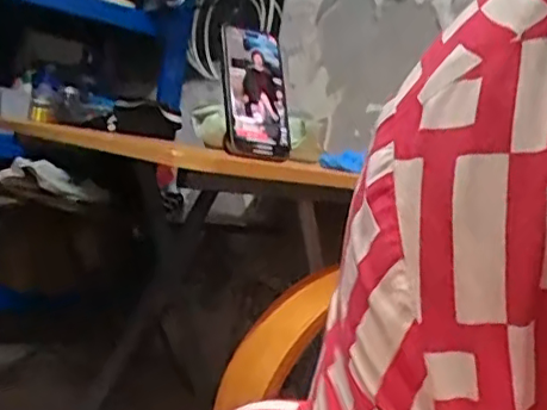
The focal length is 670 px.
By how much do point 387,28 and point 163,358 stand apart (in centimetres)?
85.3

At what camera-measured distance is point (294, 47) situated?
162.1 cm

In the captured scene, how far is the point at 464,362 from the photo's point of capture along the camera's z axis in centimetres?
24.3

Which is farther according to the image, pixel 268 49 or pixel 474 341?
pixel 268 49

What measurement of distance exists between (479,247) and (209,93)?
171.3 centimetres

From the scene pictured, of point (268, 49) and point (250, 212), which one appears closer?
point (268, 49)

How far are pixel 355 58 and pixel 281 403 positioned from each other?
3.903 ft

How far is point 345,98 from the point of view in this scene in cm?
152.4

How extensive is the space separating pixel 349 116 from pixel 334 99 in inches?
2.97

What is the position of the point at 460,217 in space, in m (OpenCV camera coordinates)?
(0.067, 0.004, 0.240)

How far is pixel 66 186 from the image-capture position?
1445 mm

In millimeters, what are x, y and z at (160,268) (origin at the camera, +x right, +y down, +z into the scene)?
(-229, 129, 1356)

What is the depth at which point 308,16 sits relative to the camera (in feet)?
5.339

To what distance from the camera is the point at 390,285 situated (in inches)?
9.94

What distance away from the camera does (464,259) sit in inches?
9.46

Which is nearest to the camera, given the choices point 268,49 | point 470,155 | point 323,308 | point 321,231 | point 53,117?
point 470,155

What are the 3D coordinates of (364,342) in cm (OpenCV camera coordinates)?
(3.5, 5.4, 26.3)

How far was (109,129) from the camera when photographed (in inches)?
51.80

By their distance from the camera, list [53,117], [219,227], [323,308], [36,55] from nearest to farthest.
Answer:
[323,308], [219,227], [53,117], [36,55]

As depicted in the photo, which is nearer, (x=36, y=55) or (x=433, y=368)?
(x=433, y=368)

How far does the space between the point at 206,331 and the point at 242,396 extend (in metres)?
0.896

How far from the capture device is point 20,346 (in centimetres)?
175.2

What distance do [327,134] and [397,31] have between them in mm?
268
